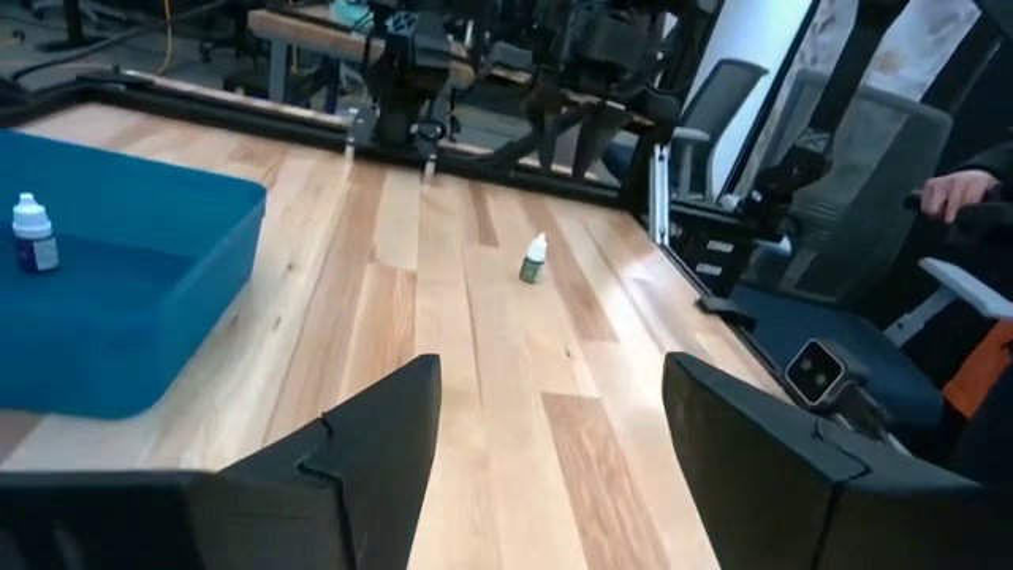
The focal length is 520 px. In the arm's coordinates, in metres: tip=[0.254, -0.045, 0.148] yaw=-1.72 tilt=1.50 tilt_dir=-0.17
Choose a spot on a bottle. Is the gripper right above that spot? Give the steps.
Bottle: at (535, 258)
Going straight down, the gripper lands: below the image
Gap right in the image ≈ 0.041 m
Gap up in the image ≈ 0.367 m
Image right, in the arm's axes = (cos(yaw), sin(yaw)) = (cos(-1.72), sin(-1.72)) = (-0.149, -0.989)
Image up, in the arm's axes = (-sin(yaw), cos(yaw)) = (0.989, -0.149)
Move = gap right * image right + gap up * image up = 0.041 * (-0.149, -0.989) + 0.367 * (0.989, -0.149) = (0.357, -0.095) m
Target = tip + move = (0.254, -0.045) + (0.357, -0.095) = (0.611, -0.140) m
Distance to move = sqrt(0.357^2 + (-0.095)^2) = 0.369 m
Lined up (within 0.02 m)? 0.369 >= 0.02, so no
